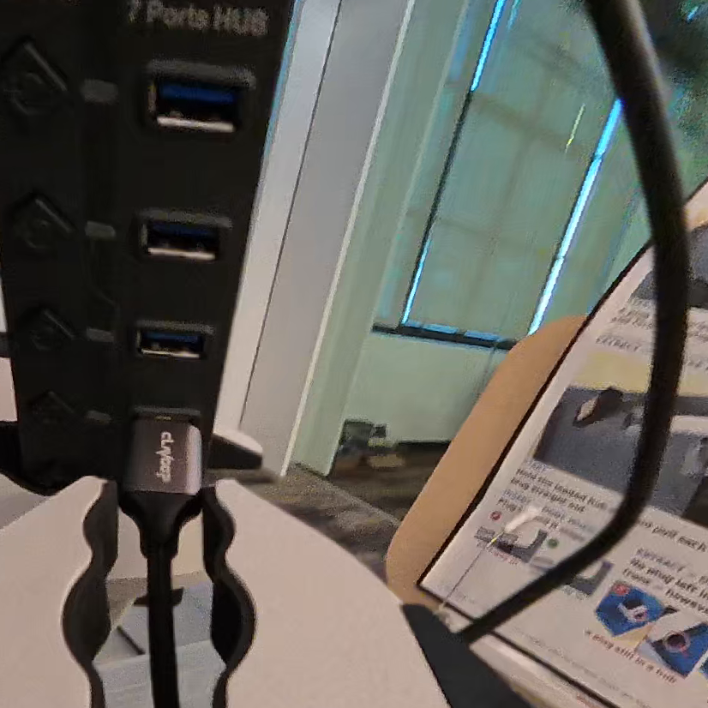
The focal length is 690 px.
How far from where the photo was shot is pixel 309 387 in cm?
362.6

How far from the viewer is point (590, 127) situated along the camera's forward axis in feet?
18.75

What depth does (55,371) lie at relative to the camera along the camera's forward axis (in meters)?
0.14

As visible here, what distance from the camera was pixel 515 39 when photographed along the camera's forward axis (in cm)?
486.8

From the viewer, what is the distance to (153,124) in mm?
112

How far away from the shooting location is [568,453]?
1.617ft

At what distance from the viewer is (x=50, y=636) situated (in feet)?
0.25

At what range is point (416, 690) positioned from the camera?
0.08 m

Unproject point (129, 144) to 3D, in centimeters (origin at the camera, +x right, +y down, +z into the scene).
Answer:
(-3.6, -3.2, 11.4)

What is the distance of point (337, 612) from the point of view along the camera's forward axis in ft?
0.30
